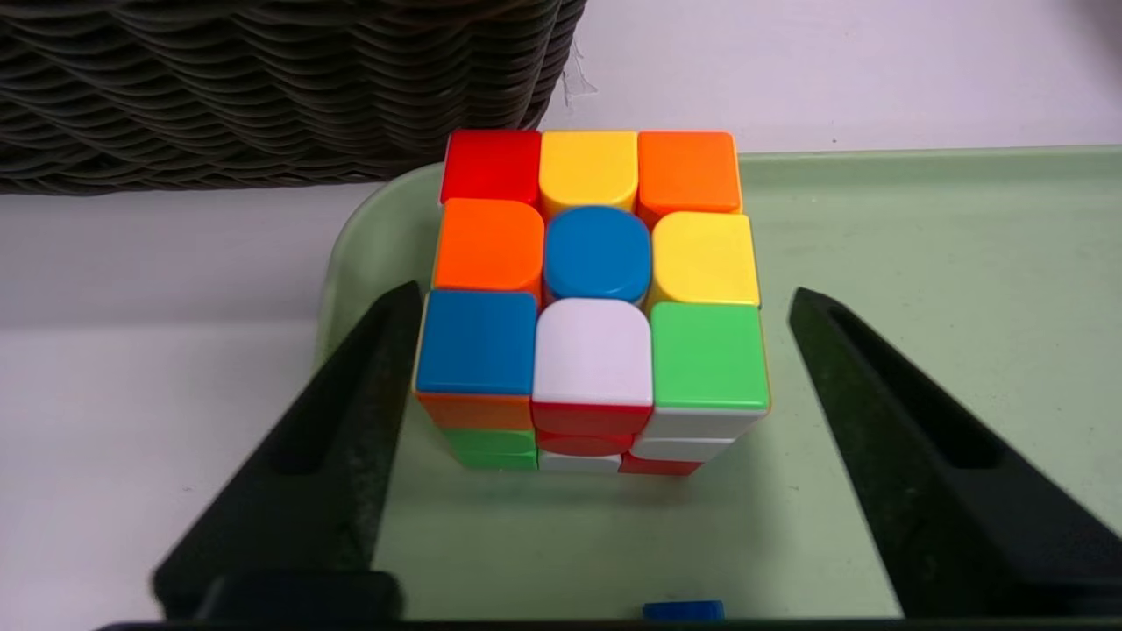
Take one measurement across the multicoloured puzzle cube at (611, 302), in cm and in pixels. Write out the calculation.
Actual span ~ 5.5 cm
Edge pixels: (426, 302), (760, 303)
Apparent span = sqrt((760 - 426)**2 + (303 - 302)**2) = 334 px
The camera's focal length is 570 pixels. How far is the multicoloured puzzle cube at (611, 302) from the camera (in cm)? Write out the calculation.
Depth = focal length * actual span / apparent span = 570 * 5.5 / 334 = 9.4 cm
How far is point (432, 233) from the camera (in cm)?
16.6
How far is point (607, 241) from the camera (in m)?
0.099
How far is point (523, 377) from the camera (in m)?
0.087
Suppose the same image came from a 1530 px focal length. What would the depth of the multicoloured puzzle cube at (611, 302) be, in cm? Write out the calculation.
Depth = focal length * actual span / apparent span = 1530 * 5.5 / 334 = 25.2 cm
